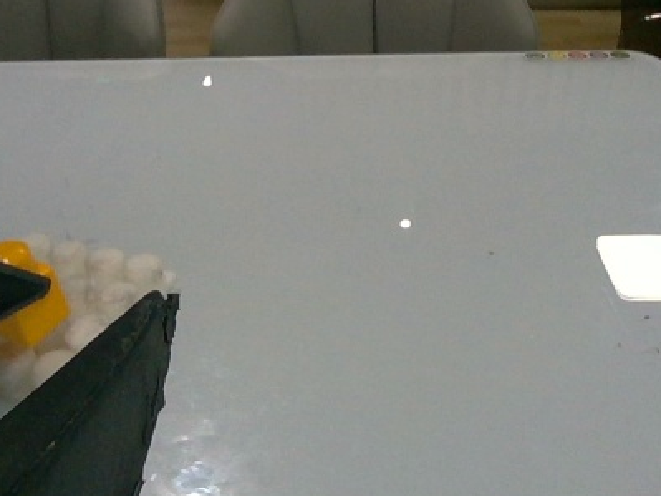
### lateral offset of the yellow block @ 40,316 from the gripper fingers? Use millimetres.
Left 200 millimetres

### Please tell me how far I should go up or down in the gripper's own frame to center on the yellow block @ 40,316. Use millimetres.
Down 210 millimetres

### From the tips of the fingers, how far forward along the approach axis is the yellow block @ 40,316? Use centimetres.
About 21.1 centimetres

